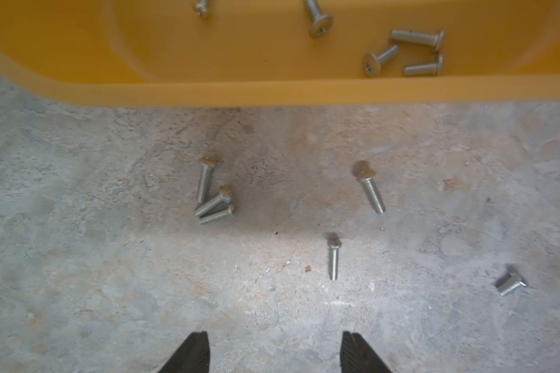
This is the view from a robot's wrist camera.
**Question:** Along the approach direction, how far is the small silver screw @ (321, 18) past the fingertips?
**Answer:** 3 in

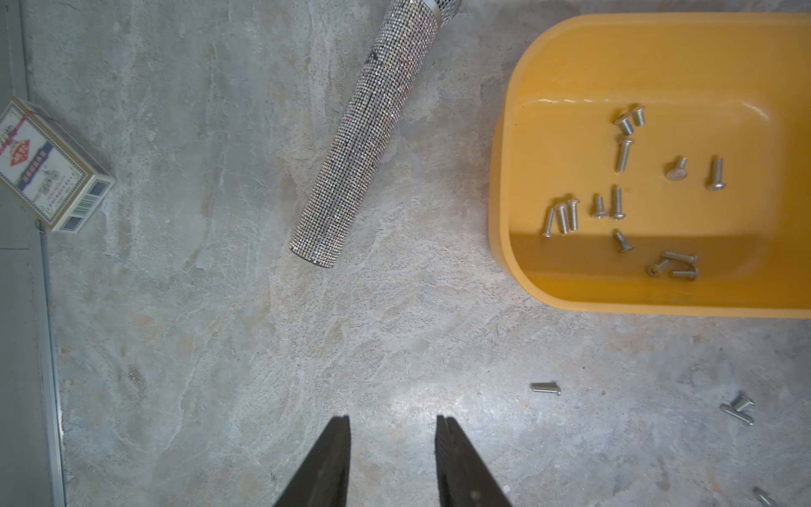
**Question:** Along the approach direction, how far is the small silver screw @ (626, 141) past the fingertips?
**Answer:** 7 in

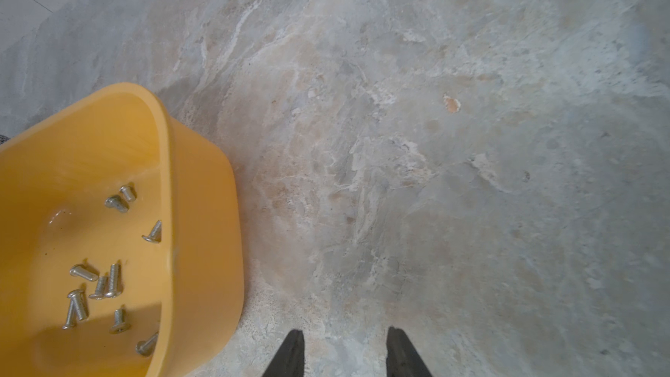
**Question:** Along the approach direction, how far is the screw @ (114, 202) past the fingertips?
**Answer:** 5 in

